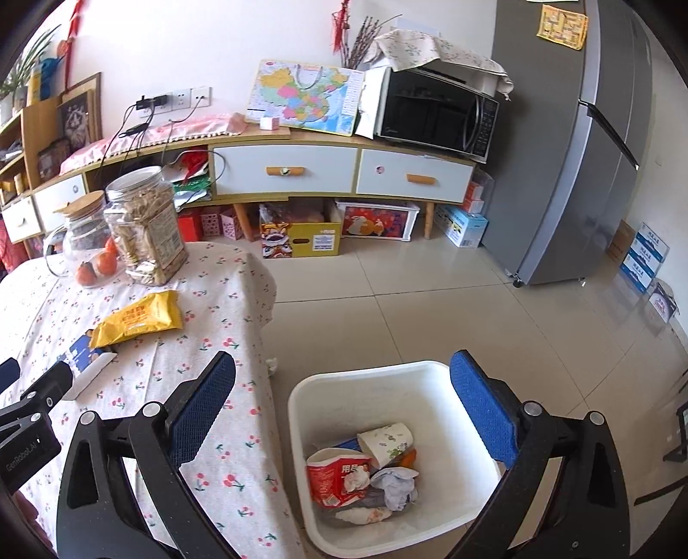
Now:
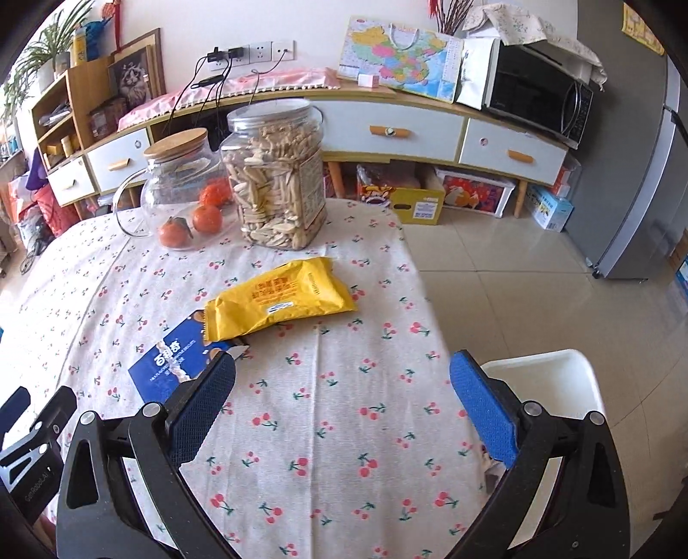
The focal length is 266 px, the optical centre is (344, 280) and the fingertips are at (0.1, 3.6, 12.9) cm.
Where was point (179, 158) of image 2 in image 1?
[85, 216]
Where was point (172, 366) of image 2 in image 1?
[72, 365]
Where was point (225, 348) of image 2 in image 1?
[100, 353]
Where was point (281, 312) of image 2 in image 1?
[132, 329]
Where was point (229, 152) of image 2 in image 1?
[108, 214]
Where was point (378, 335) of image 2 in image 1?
[197, 347]
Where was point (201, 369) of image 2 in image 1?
[86, 366]
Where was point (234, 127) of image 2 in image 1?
[109, 197]
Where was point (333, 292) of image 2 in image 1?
[166, 315]
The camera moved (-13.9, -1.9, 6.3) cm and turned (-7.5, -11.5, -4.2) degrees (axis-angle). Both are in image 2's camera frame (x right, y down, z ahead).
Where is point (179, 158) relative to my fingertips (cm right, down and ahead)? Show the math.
Match in image 1: (85, 216)
Lens distortion: too large to triangulate
Estimated depth ~ 22.7 cm
Right of the camera ~ -18.1 cm
Down from the camera ~ -13.5 cm
From the fingertips = (right, down, depth) - fingertips = (-18.1, -13.5, 22.7) - (0.1, 3.6, 12.9) = (-18.2, -17.1, 9.8) cm
If I closed now, would that point be between the fingertips? no
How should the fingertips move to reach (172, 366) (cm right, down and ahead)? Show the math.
Match in image 1: (72, 365)
Lens distortion: too large to triangulate
Estimated depth ~ 17.1 cm
Right of the camera ~ -13.6 cm
Down from the camera ~ 6.8 cm
From the fingertips = (right, down, depth) - fingertips = (-13.6, 6.8, 17.1) - (0.1, 3.6, 12.9) = (-13.7, 3.2, 4.2) cm
If I closed now, would that point be between the fingertips? no
